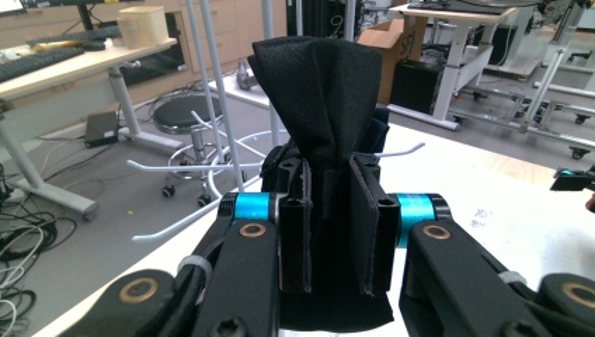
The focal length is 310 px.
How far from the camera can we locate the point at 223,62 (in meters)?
2.90

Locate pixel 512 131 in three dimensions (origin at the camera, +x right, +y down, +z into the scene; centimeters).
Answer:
(142.1, -24.6, 200.0)

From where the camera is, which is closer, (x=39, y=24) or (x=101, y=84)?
(x=101, y=84)

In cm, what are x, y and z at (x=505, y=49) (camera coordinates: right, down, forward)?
(198.0, -113.0, 287.7)

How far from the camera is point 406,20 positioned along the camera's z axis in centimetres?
210.9

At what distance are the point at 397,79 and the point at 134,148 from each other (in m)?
1.84

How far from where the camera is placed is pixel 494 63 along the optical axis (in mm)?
2937

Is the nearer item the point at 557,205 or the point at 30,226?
the point at 557,205

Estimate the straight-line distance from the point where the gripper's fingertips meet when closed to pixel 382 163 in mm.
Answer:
492

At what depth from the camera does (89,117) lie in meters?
2.13

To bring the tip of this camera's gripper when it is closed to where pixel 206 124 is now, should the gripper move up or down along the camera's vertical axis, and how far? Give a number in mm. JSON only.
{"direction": "up", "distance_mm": 186}

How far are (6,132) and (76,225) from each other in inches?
18.91

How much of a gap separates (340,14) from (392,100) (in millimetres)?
1613

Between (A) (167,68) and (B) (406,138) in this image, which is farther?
(A) (167,68)

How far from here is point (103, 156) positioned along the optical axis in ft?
5.92

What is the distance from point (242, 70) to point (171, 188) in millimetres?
1644

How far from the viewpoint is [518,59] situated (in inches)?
121.73

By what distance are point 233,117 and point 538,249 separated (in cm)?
204.6

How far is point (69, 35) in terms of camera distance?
142.6 centimetres

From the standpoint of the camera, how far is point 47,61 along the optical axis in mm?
1137

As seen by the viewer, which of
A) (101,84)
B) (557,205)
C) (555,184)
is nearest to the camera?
(555,184)

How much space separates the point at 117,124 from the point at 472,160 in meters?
2.13

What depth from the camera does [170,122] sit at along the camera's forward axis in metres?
1.23

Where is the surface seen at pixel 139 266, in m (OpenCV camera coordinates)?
(-0.219, 0.135, 0.420)

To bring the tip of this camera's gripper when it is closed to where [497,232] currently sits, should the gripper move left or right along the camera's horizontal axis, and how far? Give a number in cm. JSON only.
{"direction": "right", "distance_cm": 27.8}

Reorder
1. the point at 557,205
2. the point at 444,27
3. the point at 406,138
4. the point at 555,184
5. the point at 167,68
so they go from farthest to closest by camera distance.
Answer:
1. the point at 444,27
2. the point at 167,68
3. the point at 406,138
4. the point at 557,205
5. the point at 555,184

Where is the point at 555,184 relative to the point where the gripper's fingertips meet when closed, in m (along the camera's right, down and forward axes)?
(0.310, 0.013, 0.262)
